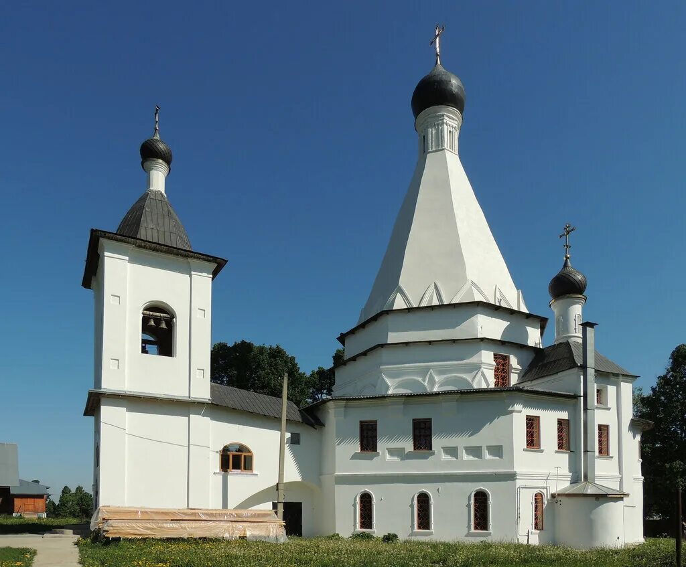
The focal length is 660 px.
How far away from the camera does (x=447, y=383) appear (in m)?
21.4

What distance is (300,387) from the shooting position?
42.3m

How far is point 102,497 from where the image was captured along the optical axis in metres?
17.4

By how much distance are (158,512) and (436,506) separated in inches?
324

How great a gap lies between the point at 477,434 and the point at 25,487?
35.2m

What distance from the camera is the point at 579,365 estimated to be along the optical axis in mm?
20547

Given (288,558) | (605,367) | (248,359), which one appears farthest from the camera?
(248,359)

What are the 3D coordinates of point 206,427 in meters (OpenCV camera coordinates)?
(-4.08, 4.29, 19.62)

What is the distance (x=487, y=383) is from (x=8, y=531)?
15718 mm

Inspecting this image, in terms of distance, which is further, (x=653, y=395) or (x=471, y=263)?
(x=653, y=395)

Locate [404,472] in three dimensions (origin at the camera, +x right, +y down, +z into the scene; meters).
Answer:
(1.89, 5.82, 20.30)

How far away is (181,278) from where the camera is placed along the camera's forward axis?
2038 centimetres

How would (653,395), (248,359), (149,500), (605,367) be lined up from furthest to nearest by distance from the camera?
(248,359)
(653,395)
(605,367)
(149,500)

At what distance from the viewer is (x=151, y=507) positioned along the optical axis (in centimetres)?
1775

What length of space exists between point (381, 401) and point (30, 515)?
31.9 m

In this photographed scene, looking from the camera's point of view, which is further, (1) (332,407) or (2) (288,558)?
(1) (332,407)

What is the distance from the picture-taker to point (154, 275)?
19.8 metres

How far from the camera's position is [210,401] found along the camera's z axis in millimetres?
19672

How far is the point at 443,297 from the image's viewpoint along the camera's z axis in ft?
74.0

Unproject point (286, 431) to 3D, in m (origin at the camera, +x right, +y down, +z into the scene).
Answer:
(-1.85, 4.85, 21.58)

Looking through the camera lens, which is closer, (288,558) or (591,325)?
(288,558)

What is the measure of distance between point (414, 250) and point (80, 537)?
1413 cm

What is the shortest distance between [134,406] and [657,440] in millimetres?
25122
